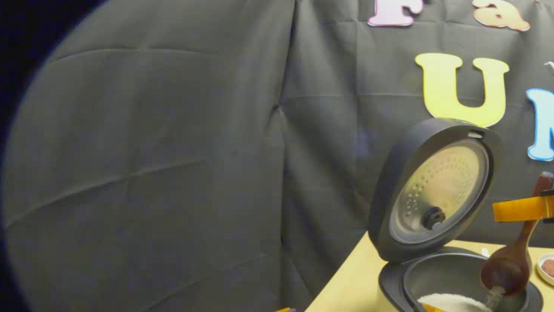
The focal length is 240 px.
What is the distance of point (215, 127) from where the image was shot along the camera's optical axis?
0.80 m

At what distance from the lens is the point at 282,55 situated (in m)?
0.99

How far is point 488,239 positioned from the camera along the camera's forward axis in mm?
572

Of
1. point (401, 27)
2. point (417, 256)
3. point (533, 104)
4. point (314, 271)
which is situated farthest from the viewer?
point (314, 271)

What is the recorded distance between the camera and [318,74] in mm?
936

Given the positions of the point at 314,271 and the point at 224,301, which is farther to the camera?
the point at 314,271

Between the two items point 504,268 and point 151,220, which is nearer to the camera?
point 504,268

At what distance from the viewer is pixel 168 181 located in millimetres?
674

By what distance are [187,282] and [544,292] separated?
1.09 metres

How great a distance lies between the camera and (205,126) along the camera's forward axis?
0.77 metres

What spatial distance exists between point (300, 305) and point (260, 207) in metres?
0.63

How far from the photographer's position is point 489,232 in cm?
57.4

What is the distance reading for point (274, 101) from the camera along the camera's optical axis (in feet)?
3.17

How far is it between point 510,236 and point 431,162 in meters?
0.74

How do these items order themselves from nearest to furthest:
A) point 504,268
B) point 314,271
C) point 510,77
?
point 504,268 < point 510,77 < point 314,271

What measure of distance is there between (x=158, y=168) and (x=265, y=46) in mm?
670

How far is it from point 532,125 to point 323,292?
96.4 cm

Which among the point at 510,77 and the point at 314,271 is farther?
the point at 314,271

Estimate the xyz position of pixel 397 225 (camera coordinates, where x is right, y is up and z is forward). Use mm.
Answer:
(184, -120, 320)

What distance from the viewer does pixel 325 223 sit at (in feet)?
3.11

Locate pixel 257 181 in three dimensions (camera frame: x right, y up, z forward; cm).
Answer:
(-7.3, -10.5, 88.9)

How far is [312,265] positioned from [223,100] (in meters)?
0.89

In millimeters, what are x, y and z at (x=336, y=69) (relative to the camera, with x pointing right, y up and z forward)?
(214, 414, 918)
